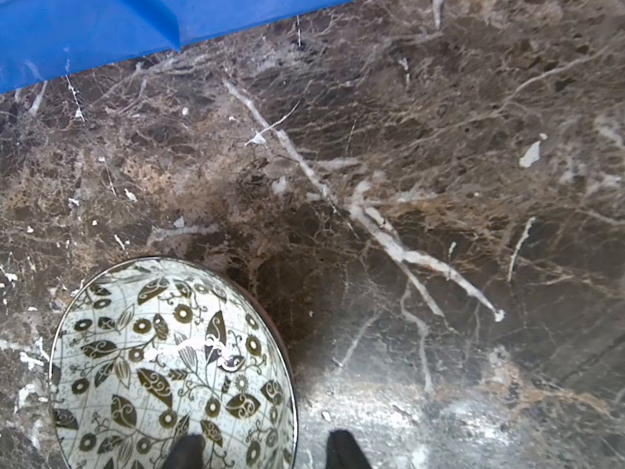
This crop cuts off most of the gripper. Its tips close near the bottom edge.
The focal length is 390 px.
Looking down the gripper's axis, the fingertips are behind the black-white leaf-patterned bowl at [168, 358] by 0.101 m.
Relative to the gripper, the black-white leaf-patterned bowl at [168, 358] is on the left.
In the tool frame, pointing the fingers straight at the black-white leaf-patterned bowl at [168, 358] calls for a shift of 0.051 m to the left and 0.066 m down.
